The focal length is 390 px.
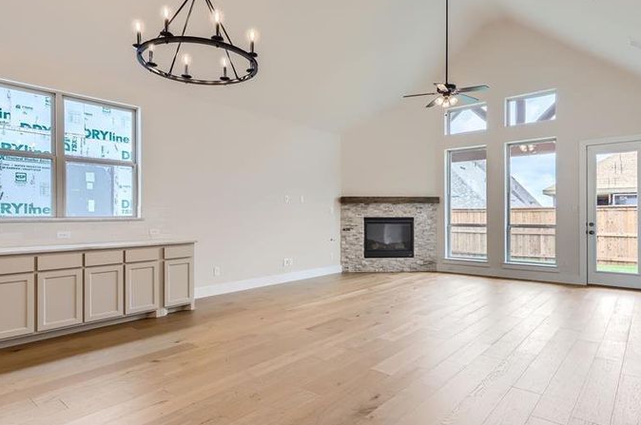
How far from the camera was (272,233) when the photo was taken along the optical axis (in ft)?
22.7

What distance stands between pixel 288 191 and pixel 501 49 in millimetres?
4750

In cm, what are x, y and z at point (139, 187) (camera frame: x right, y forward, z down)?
(-239, 518, -32)

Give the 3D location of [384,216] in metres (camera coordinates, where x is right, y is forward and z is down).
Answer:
(1.35, 8.31, 0.08)

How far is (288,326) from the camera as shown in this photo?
426 cm

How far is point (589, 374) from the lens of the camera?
296cm

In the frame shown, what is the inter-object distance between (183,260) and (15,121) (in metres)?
2.33

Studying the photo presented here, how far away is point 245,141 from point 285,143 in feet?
3.03

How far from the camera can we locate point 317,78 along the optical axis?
6440 mm

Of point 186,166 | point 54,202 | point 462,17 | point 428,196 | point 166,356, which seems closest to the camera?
point 166,356

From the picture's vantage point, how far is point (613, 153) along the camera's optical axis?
6.35 meters

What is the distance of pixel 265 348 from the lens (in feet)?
11.7

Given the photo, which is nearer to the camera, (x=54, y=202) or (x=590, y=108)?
(x=54, y=202)

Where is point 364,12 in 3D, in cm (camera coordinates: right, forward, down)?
(61, 552, -278)

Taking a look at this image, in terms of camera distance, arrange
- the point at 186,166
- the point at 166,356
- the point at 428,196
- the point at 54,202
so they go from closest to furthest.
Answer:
the point at 166,356 < the point at 54,202 < the point at 186,166 < the point at 428,196

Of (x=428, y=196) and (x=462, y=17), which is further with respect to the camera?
(x=428, y=196)

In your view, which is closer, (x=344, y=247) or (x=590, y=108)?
(x=590, y=108)

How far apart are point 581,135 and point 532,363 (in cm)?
498

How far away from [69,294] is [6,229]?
98 cm

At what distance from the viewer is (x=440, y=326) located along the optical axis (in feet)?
13.8

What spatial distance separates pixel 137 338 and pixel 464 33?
24.1 ft

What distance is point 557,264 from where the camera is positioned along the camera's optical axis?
6.79 metres

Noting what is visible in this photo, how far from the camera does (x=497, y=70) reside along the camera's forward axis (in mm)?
7390
